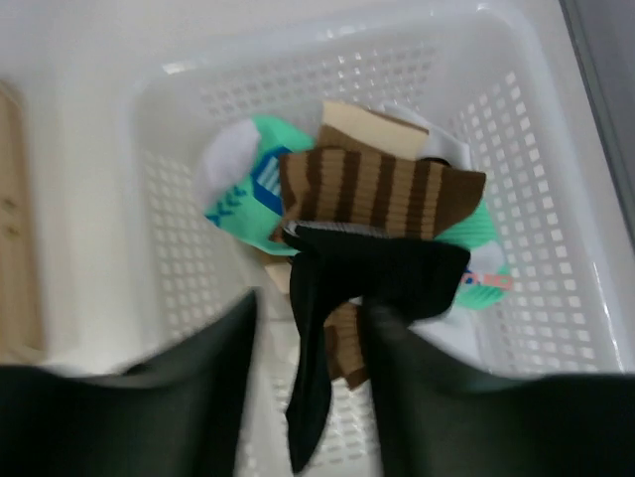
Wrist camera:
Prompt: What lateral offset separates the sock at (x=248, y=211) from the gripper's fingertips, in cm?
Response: Left: 4.8 cm

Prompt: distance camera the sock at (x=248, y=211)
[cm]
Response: 29.2 cm

